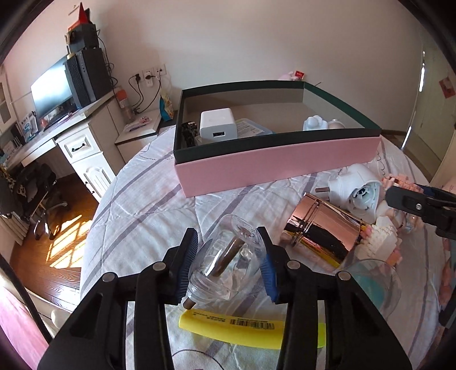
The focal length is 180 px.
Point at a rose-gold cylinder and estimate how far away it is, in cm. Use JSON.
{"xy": [321, 239], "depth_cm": 10.5}
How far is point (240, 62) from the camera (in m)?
1.032
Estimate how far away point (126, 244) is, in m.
0.144
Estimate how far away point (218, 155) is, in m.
0.158
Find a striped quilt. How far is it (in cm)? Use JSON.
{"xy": [136, 199], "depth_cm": 18.5}
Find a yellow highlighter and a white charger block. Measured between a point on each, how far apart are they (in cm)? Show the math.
Yellow highlighter: pixel (242, 327), depth ≈ 7.1 cm
White charger block: pixel (218, 127), depth ≈ 17.6 cm
Difference across the image ≈ 13.7 cm
Depth difference = 17.6 − 7.1 = 10.5 cm
Total distance = √(difference across the image² + depth difference²) = √(13.7² + 10.5²) = 17.3 cm
